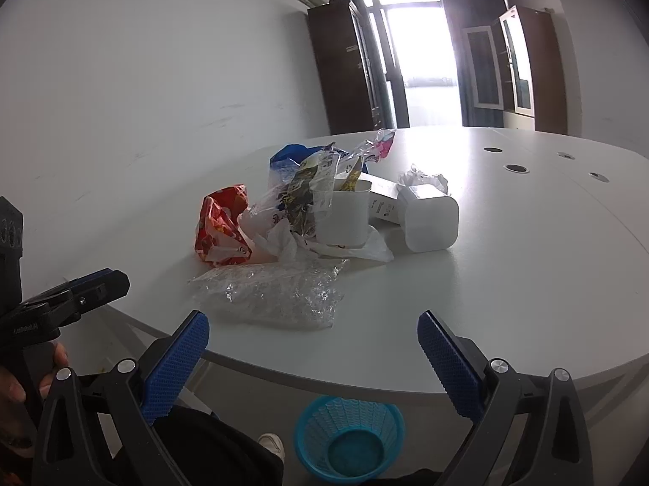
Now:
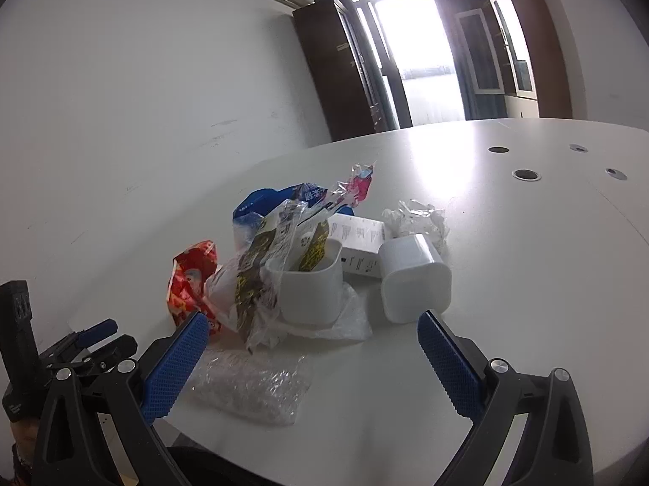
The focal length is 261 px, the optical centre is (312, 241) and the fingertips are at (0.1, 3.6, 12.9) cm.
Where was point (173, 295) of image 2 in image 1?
[212, 218]
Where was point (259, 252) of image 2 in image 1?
[304, 179]
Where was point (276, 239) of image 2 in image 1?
[320, 171]
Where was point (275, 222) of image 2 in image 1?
[316, 161]
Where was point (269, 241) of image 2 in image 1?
[312, 173]
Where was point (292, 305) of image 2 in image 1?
[331, 224]
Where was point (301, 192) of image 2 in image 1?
[331, 148]
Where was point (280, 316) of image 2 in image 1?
[314, 238]
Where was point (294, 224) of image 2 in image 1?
[335, 161]
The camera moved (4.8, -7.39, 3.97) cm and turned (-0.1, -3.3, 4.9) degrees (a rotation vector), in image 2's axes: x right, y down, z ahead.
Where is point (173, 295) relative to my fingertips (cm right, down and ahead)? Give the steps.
Same point in image 1: (212, 218)
Lens distortion: too large to triangulate
Depth by eye ~ 25.5 cm
Right of the camera ~ -15.4 cm
Down from the camera ~ 6.0 cm
From the fingertips = (right, down, depth) - fingertips = (-15.4, 6.0, 25.5) - (0.1, 3.6, 12.9) = (-15.5, 2.4, 12.6) cm
If I closed now, would that point be between the fingertips? no
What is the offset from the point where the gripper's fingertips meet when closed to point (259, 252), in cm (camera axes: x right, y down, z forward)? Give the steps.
Same point in image 1: (304, 179)
Lens distortion: small
With the camera's turn undone = (304, 179) rotated by (0.1, 3.3, -4.9) degrees = (314, 179)
Shift in y = 179 - 252 = -73 px
Pixels from centre = 179 - 241 = -62 px
Depth = (focal length * move down - pixels from centre * move ahead) / shift = (261 * (-7.39) - (-62) * 3.97) / (-73) = (-1928.79 - (-246.14)) / (-73) = -1682.65 / (-73) = 23.1 cm
Right of the camera = (x - centre x) * depth / focal length = (259 - 312) * 23.1 / 261 = -4.7 cm
Down from the camera = (y - centre y) * depth / focal length = (252 - 241) * 23.1 / 261 = 1.0 cm
From the fingertips = (right, down, depth) - fingertips = (-4.7, 1.0, 23.1) - (0.1, 3.6, 12.9) = (-4.8, -2.6, 10.2) cm
If I closed now, would that point be between the fingertips? no
